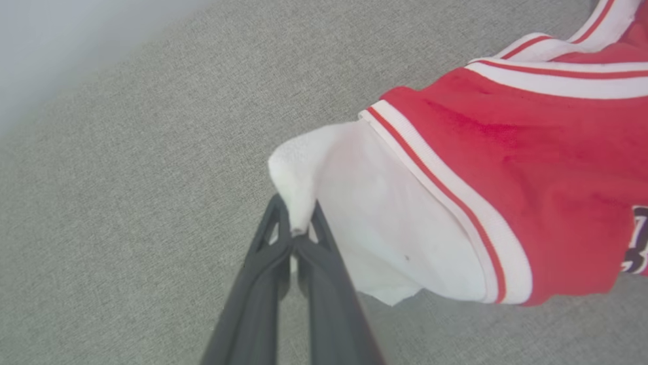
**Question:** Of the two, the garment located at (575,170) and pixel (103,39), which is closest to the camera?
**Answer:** It looks like the garment located at (575,170) is nearer.

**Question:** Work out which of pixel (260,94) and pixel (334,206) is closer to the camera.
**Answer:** Pixel (334,206), it seems.

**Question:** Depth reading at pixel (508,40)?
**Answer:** Its depth is about 0.227 m.

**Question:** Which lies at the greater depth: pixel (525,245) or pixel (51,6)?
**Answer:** Pixel (51,6) is more distant.

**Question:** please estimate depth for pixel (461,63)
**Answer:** Roughly 0.225 m.

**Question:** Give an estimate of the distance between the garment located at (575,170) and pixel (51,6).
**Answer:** Just about 0.528 m.

